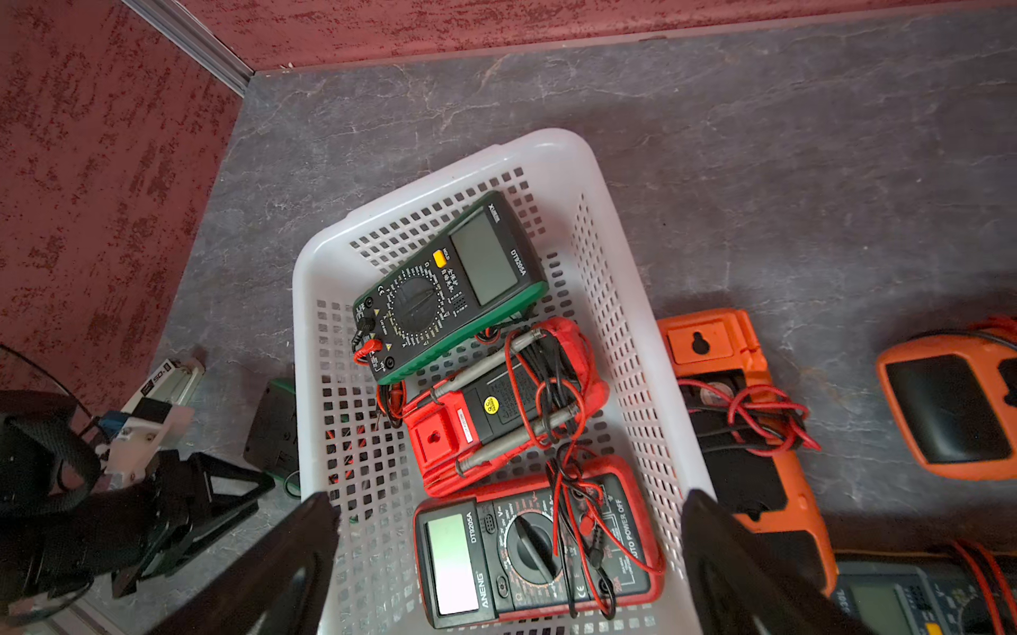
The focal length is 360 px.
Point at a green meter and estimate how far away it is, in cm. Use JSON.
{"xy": [445, 287], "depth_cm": 28.5}
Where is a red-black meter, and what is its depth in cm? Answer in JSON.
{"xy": [534, 550], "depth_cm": 25.7}
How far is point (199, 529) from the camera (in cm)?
28.9
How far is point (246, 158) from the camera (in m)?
0.529
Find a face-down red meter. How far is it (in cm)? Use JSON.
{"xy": [495, 407], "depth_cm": 27.8}
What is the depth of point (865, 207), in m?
0.280
